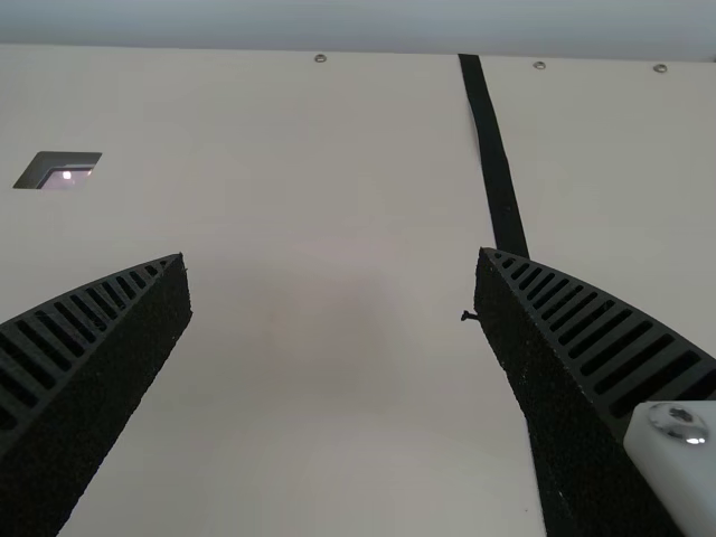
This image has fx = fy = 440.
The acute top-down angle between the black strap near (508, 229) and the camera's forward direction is 2 deg.
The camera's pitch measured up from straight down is 36 deg.
